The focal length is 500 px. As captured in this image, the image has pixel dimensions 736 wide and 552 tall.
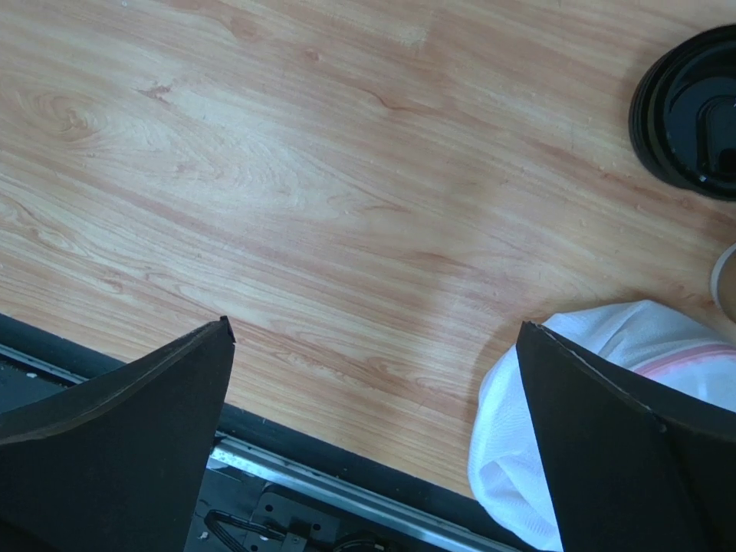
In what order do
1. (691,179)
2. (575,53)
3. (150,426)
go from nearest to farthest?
(150,426), (691,179), (575,53)

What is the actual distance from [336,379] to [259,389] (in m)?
0.061

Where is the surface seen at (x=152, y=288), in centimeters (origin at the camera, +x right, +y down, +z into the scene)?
(-16.2, 0.9, 37.4)

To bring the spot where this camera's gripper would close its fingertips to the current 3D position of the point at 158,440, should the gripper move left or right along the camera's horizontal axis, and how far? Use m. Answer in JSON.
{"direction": "left", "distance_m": 0.044}

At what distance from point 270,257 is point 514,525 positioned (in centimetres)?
25.4

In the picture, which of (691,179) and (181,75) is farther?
(181,75)

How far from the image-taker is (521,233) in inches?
13.17

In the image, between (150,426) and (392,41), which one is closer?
(150,426)

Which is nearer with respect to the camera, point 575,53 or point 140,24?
point 575,53

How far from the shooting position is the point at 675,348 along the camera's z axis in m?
0.294

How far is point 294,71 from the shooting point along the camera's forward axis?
33.0 centimetres

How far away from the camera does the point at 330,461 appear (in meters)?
0.389

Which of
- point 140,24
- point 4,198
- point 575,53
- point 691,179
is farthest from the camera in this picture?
point 4,198

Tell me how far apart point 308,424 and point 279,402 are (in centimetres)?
2.8

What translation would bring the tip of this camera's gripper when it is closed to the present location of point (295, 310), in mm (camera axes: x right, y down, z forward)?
(-55, 9, 215)

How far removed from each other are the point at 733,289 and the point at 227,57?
1.179ft

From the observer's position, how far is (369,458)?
38.4 centimetres

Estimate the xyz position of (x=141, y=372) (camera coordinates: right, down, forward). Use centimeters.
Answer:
(-4.6, 2.0, 10.2)

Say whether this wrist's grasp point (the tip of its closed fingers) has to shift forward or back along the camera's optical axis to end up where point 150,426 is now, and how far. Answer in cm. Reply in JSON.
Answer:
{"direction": "back", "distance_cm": 5.3}

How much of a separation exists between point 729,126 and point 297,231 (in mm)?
270

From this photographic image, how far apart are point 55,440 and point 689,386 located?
32.2cm

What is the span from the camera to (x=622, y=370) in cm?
10.0

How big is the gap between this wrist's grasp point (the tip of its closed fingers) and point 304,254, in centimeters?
21.3

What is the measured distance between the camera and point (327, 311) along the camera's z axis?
361 mm

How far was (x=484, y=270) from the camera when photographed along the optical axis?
342 millimetres

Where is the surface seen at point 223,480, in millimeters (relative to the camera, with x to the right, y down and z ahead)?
(-116, 164, 397)

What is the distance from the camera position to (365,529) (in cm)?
38.3
